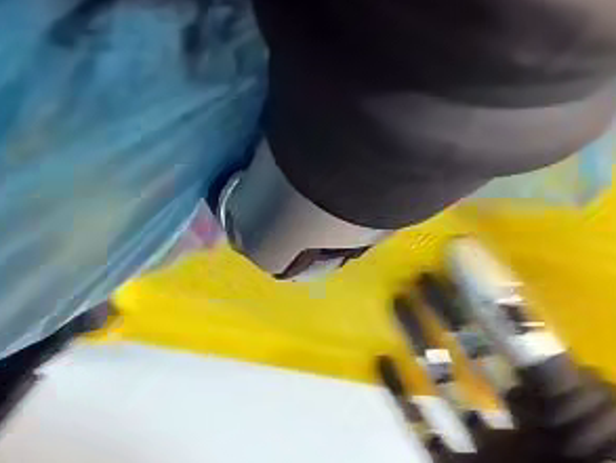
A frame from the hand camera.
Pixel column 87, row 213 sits 9.9 centimeters from the camera.
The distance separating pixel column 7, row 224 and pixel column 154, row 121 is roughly 2.8 centimeters.
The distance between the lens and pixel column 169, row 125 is 9.3 centimeters.
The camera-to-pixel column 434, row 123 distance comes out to 7.6 centimeters.
